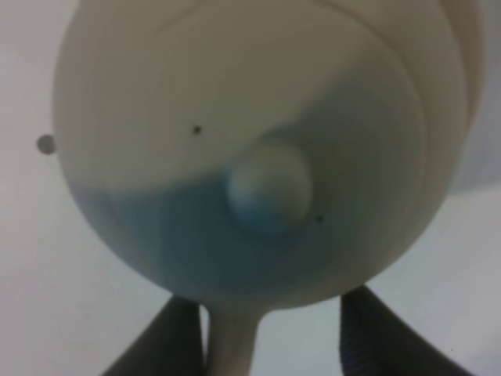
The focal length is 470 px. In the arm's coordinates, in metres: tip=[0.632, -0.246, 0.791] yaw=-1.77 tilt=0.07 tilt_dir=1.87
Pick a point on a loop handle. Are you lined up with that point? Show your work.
Loop handle: pixel (231, 345)
Spot straight below the gripper: (270, 219)
Error right in the picture ≈ -0.008 m
Error up in the picture ≈ 0.003 m
Picture right, in the arm's axes = (cos(yaw), sin(yaw)) = (cos(-1.77), sin(-1.77)) = (-0.198, -0.980)
Picture up, in the arm's axes = (-sin(yaw), cos(yaw)) = (0.980, -0.198)
Move = error right × picture right + error up × picture up = -0.008 × (-0.198, -0.980) + 0.003 × (0.980, -0.198) = (0.005, 0.007) m
Target = tip + move = (0.632, -0.246) + (0.005, 0.007) = (0.637, -0.239) m
Distance to move = √(0.005² + 0.007²) = 0.009 m
Lined up (within 0.02 m)? 0.009 < 0.02, so yes
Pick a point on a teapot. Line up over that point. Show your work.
Teapot: pixel (250, 157)
Spot straight below the gripper: (270, 219)
Error right in the picture ≈ -0.003 m
Error up in the picture ≈ 0.049 m
Picture right, in the arm's axes = (cos(yaw), sin(yaw)) = (cos(-1.77), sin(-1.77)) = (-0.198, -0.980)
Picture up, in the arm's axes = (-sin(yaw), cos(yaw)) = (0.980, -0.198)
Move = error right × picture right + error up × picture up = -0.003 × (-0.198, -0.980) + 0.049 × (0.980, -0.198) = (0.049, -0.007) m
Target = tip + move = (0.632, -0.246) + (0.049, -0.007) = (0.681, -0.253) m
Distance to move = √(0.049² + (-0.007)²) = 0.049 m
Lined up to begin with (within 0.02 m)? 0.049 ≥ 0.02, so no
